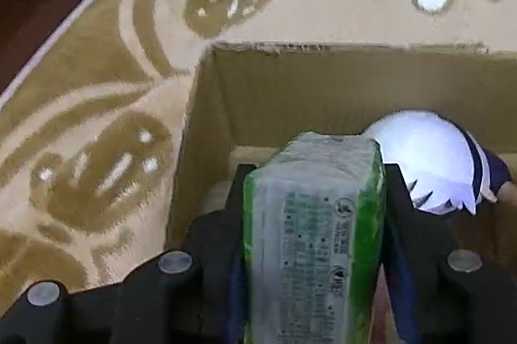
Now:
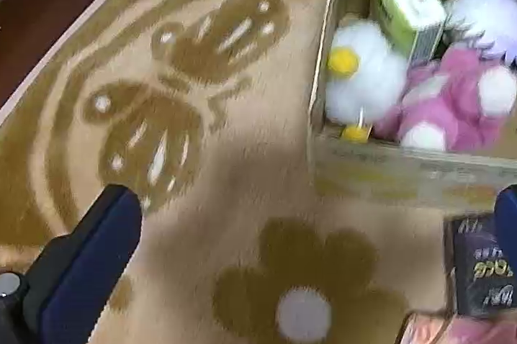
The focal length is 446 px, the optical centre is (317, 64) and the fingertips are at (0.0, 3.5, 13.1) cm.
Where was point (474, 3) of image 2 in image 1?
[396, 140]
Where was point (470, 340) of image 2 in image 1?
out of view
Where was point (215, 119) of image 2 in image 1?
[99, 278]
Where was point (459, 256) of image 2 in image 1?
out of view
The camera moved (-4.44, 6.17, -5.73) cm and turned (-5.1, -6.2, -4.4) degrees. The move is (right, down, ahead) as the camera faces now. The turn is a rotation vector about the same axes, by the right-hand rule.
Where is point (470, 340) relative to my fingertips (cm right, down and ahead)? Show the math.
In image 1: out of view, so can't triangulate
Estimated depth ≈ 20.0 cm
Right of the camera ≈ 8.4 cm
Down from the camera ≈ 15.2 cm
From the fingertips = (right, down, depth) − fingertips = (8.4, 15.2, 20.0) − (0.0, 3.5, 13.1) = (8.4, 11.7, 6.9) cm
Between the fingers? no
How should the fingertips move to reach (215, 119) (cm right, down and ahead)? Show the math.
In image 1: (99, 278)
Lens distortion: too large to triangulate
Estimated depth ≈ 30.4 cm
Right of the camera ≈ -7.1 cm
Down from the camera ≈ 3.9 cm
From the fingertips = (right, down, depth) − fingertips = (-7.1, 3.9, 30.4) − (0.0, 3.5, 13.1) = (-7.1, 0.4, 17.3) cm
Between the fingers? no
